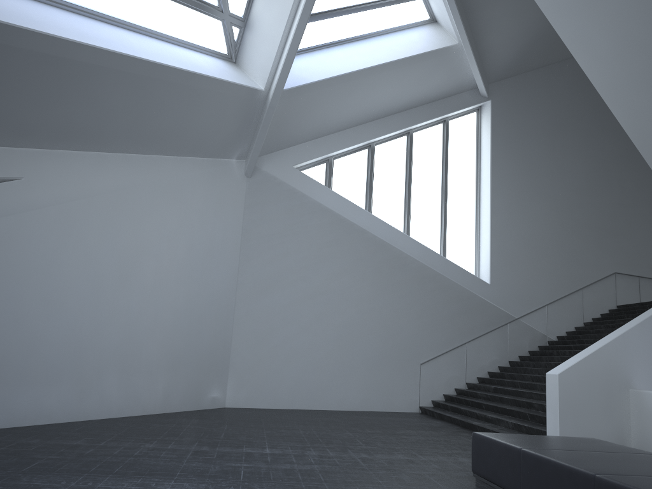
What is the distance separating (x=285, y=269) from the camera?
14.2 m

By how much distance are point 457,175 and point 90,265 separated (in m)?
11.7

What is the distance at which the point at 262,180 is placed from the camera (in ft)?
46.9

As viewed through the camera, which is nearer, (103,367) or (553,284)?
(103,367)

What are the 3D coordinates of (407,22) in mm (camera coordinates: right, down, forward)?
(2195, -5953, 15147)

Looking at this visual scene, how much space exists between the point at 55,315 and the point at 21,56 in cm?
389

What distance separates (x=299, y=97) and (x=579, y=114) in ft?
36.2

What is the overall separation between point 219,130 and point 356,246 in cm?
487

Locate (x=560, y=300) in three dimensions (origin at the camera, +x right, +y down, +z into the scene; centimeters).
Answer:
(735, 175, 1769)

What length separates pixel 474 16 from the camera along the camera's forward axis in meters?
14.7

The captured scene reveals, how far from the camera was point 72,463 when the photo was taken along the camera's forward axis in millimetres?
6063

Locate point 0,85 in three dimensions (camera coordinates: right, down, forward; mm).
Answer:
(-4414, -2166, 7668)

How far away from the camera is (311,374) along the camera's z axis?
1403 centimetres

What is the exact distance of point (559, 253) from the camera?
17962 millimetres

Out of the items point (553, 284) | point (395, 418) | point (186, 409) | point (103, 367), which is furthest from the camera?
point (553, 284)

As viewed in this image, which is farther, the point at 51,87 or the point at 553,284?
the point at 553,284

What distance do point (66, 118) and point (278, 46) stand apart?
4.68m

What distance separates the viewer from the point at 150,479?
219 inches

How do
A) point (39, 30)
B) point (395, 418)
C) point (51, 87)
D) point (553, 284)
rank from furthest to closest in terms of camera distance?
point (553, 284) > point (395, 418) > point (51, 87) > point (39, 30)

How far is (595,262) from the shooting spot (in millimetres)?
18542

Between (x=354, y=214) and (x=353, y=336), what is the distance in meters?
3.23

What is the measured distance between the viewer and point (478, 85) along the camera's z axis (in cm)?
1698

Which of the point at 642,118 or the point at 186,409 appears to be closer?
the point at 642,118
